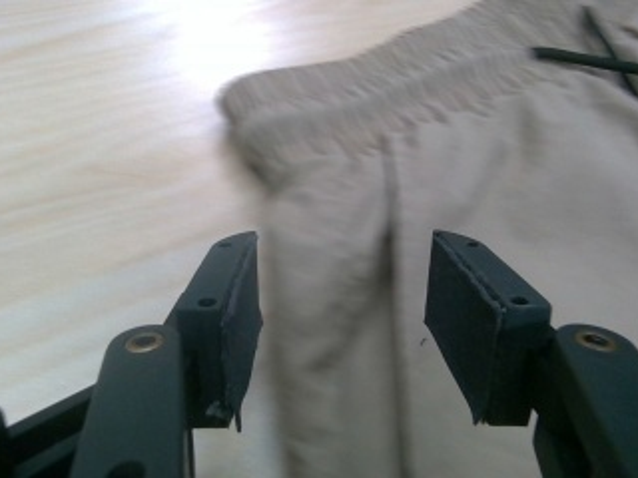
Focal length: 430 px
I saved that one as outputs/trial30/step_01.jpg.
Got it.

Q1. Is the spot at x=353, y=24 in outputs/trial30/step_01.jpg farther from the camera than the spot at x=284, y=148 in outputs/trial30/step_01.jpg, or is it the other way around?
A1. spot at x=353, y=24 in outputs/trial30/step_01.jpg

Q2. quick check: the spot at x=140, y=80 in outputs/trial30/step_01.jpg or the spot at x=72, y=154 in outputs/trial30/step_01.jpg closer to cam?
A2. spot at x=72, y=154 in outputs/trial30/step_01.jpg

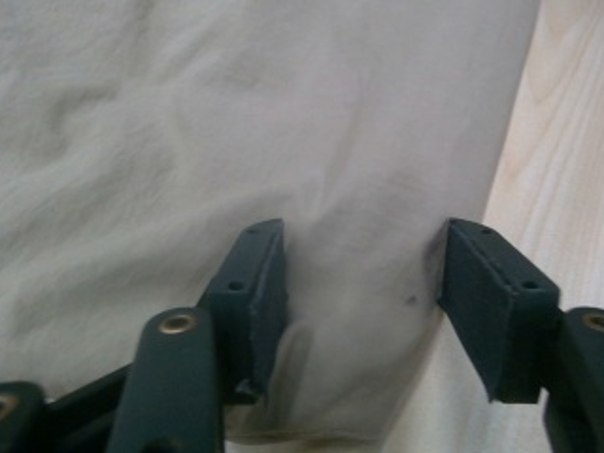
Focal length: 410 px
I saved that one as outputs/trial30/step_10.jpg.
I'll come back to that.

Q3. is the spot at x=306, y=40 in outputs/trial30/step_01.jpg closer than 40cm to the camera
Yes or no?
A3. Yes

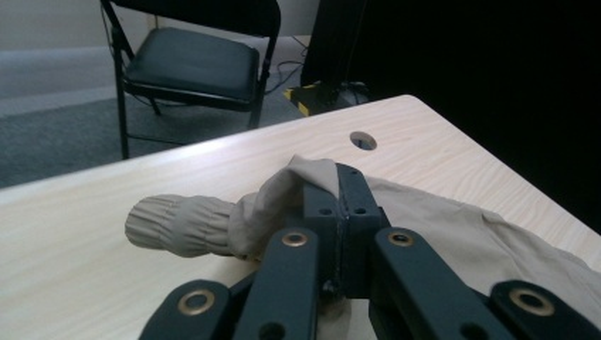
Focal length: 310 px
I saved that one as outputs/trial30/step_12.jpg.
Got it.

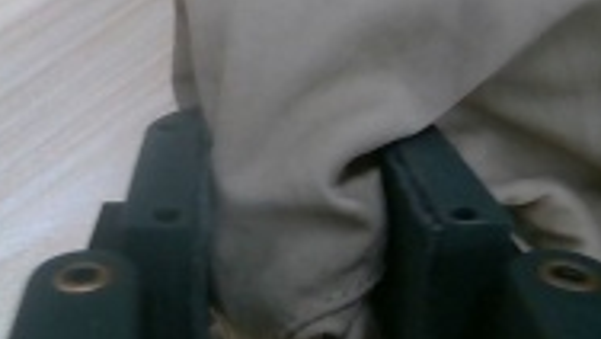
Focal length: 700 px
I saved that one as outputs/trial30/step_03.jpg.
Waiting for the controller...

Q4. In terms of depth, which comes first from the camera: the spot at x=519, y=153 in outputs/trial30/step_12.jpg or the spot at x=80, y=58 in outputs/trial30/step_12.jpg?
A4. spot at x=519, y=153 in outputs/trial30/step_12.jpg

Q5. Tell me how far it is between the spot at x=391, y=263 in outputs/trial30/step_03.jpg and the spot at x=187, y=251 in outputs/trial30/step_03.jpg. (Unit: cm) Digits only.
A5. 2.7

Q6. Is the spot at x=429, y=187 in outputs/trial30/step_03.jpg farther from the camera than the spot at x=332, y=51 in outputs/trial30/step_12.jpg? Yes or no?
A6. No

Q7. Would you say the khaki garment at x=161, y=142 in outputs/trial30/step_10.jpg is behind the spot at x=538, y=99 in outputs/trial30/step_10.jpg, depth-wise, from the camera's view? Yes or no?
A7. No

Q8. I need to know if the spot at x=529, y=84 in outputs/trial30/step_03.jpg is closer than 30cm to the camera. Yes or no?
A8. Yes

